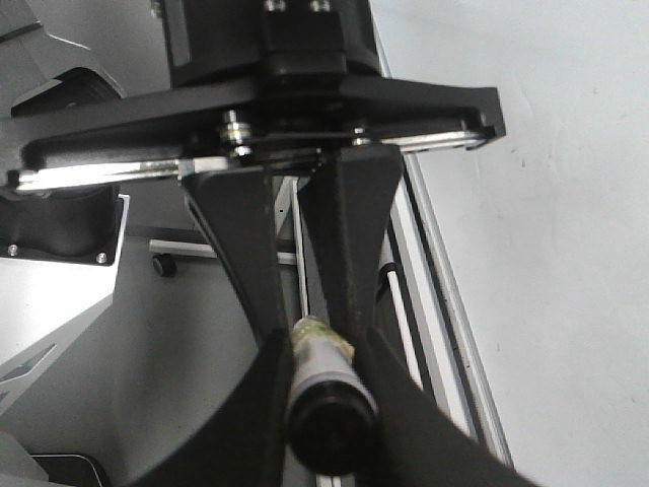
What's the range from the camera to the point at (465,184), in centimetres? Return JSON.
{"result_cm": 45.1}

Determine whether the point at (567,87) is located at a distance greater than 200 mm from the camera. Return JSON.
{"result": true}

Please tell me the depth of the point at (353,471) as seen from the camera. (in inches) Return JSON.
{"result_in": 3.1}

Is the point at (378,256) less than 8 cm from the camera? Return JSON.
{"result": false}

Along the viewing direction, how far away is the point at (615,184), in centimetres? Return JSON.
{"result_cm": 30.1}

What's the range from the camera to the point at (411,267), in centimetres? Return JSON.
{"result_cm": 52.3}

